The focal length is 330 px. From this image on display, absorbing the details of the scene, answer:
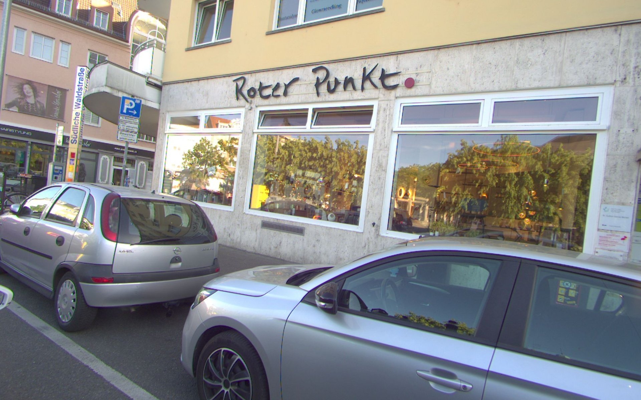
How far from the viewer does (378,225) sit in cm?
643

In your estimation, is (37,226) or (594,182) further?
(594,182)

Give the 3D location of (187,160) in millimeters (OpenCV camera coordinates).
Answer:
(-4429, -1553, 10877)

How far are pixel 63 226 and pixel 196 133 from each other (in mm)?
6281

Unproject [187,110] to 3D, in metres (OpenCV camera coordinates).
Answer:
(-3.91, -2.76, 9.58)

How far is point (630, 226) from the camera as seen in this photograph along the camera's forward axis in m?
4.59

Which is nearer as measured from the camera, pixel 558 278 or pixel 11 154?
pixel 558 278

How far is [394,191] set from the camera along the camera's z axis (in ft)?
21.4

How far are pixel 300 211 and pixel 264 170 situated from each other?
1.87 m

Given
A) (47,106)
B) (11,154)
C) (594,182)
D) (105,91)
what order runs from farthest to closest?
(11,154) > (47,106) > (105,91) > (594,182)

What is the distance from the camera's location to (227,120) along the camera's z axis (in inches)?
479

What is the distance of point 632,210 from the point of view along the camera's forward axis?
4591 millimetres

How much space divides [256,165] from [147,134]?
1046cm

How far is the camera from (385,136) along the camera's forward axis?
21.2 ft

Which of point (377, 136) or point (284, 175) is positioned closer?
point (377, 136)

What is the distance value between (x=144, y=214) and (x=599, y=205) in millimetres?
6056

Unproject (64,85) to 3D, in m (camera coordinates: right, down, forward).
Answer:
(-17.48, -8.08, 22.33)

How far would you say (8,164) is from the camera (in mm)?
25193

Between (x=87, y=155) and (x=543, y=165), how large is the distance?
27538 millimetres

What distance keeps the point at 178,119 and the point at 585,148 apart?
35.6 ft

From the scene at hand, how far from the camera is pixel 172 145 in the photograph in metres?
10.3

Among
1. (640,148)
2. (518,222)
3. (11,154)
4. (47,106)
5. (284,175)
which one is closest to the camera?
(640,148)

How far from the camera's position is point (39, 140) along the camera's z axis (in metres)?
21.8
